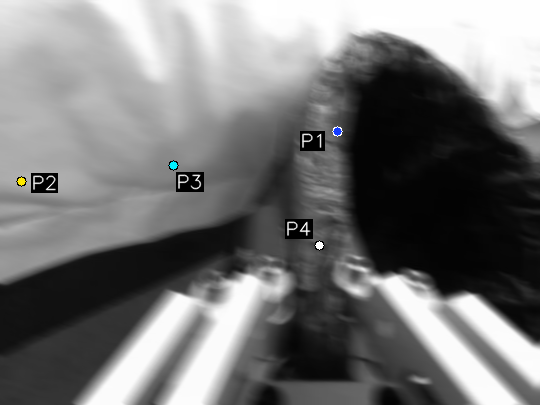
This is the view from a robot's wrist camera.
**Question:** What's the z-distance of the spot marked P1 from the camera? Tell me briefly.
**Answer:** That's 12.5 centimetres.

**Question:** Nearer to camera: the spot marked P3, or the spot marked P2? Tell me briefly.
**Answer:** The spot marked P2 sits closer.

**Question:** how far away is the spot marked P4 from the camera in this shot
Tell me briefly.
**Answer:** It's about 9.8 centimetres away.

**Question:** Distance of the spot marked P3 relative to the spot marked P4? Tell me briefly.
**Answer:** Just about 9.4 centimetres.

